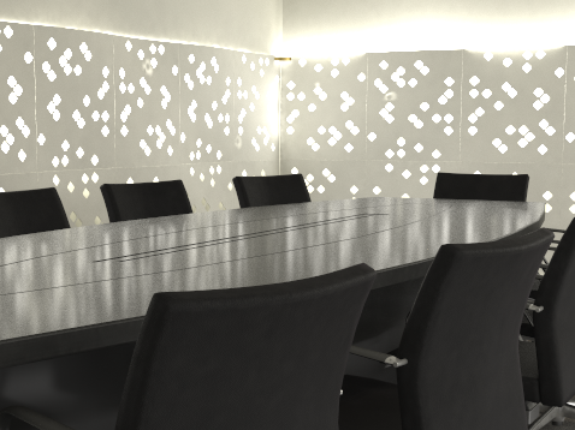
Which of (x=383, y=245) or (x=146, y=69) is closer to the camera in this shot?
(x=383, y=245)

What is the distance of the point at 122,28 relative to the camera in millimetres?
5429

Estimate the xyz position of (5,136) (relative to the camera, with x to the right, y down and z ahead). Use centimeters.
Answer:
(-122, -34, 458)

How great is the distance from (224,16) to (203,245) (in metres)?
3.81

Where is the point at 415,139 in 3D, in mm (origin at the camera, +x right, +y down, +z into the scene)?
(768, -449, 6498)

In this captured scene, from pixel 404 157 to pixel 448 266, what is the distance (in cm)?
474

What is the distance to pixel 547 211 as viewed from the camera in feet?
20.6

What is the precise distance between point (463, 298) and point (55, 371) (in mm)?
755

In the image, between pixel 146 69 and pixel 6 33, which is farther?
pixel 146 69

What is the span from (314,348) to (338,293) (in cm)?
9

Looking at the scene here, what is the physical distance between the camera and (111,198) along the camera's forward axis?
3.81 m

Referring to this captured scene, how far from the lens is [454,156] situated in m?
6.38

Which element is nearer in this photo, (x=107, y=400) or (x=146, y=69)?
(x=107, y=400)

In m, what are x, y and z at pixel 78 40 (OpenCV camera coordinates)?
(-0.97, -0.81, 4.99)

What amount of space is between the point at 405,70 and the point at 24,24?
8.43 ft

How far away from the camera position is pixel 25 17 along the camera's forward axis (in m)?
4.78

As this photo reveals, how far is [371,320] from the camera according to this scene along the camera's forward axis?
289 cm

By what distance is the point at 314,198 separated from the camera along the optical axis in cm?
681

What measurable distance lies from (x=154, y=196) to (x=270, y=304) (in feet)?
8.88

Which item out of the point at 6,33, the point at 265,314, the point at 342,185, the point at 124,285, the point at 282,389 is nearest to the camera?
the point at 265,314

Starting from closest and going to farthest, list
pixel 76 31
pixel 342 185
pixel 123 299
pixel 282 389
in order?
pixel 282 389
pixel 123 299
pixel 76 31
pixel 342 185

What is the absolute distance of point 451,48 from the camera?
6.49 m

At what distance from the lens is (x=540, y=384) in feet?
8.21
